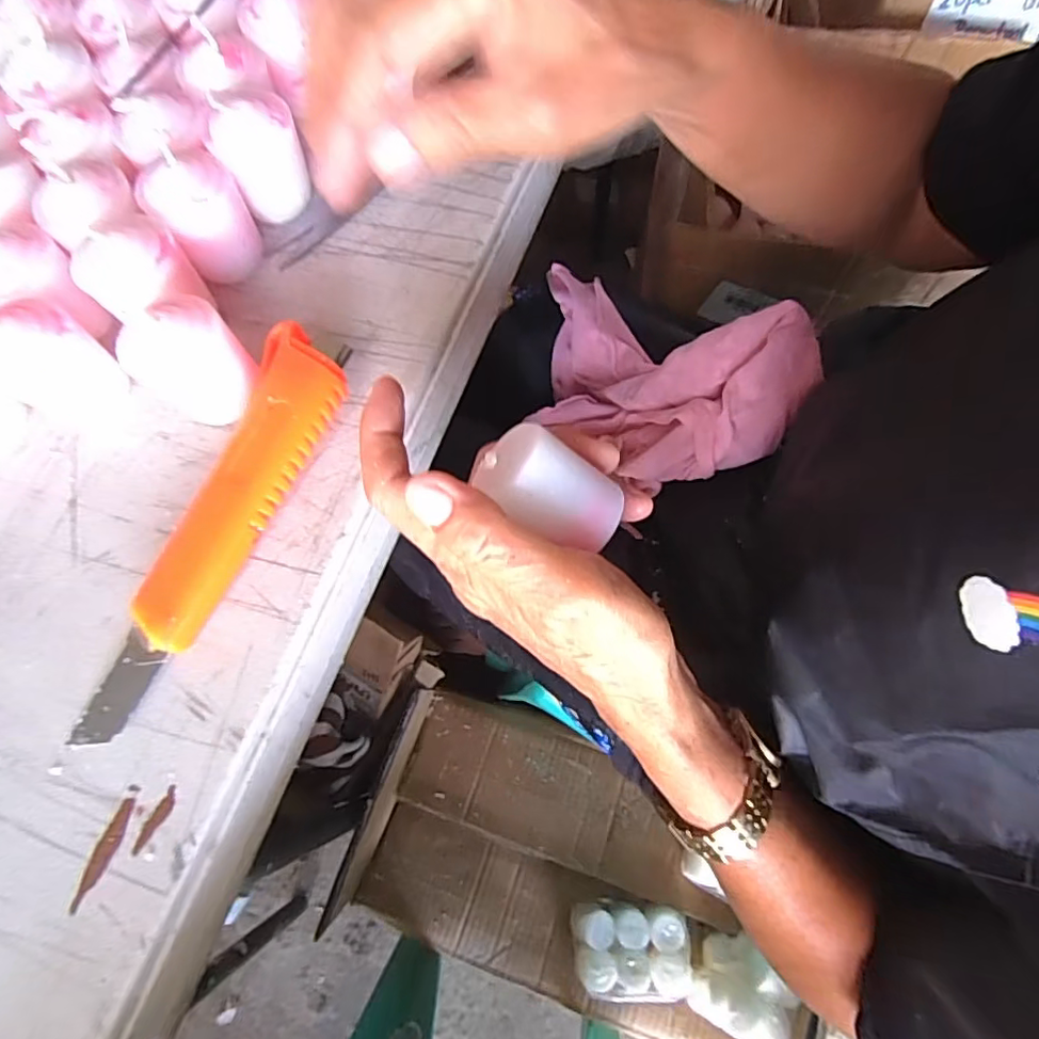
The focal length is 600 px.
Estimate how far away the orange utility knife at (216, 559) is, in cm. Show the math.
Edges: (304, 332), (94, 746)
Actual span parallel to the image plane ≈ 17.7 cm
Span in the image = √((304 - 94)² + (746 - 332)²) = 464 px
Distance = focal length × actual span / span in the image = 600 × 17.7 / 464 = 22.9 cm
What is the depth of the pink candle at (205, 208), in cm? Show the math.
Edges: (156, 161), (254, 270)
Actual span parallel to the image plane ≈ 6.3 cm
Span in the image = √((254 - 156)² + (270 - 161)²) = 147 px
Distance = focal length × actual span / span in the image = 600 × 6.3 / 147 = 25.7 cm
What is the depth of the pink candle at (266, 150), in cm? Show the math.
Edges: (238, 96), (280, 224)
Actual span parallel to the image plane ≈ 6.0 cm
Span in the image = √((280 - 238)² + (224 - 96)²) = 135 px
Distance = focal length × actual span / span in the image = 600 × 6.0 / 135 = 26.7 cm
